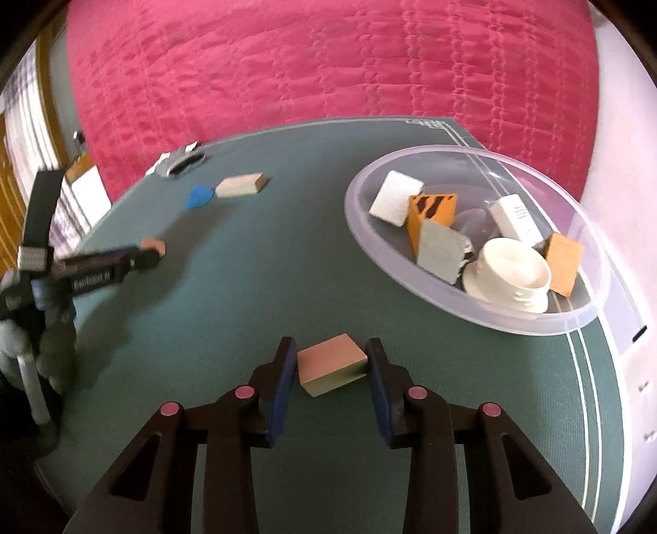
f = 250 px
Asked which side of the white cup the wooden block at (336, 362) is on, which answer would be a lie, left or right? right
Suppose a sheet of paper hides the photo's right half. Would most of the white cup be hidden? yes
